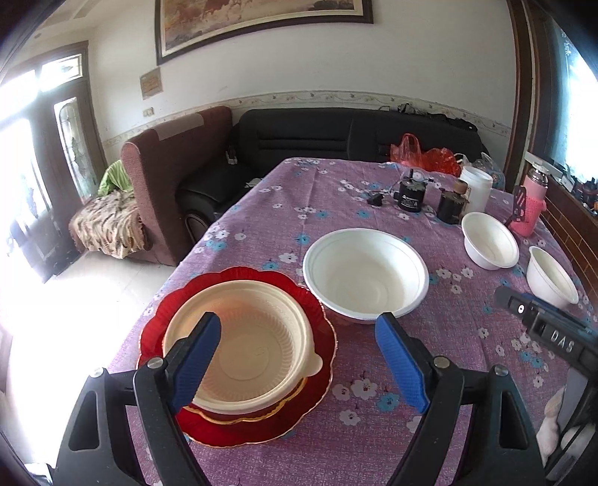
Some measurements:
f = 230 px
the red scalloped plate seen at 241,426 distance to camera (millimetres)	147
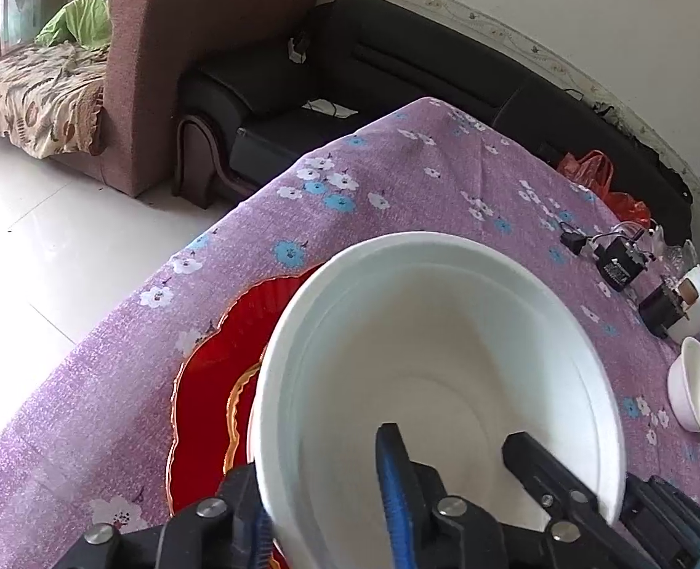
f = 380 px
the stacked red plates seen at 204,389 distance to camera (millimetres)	137
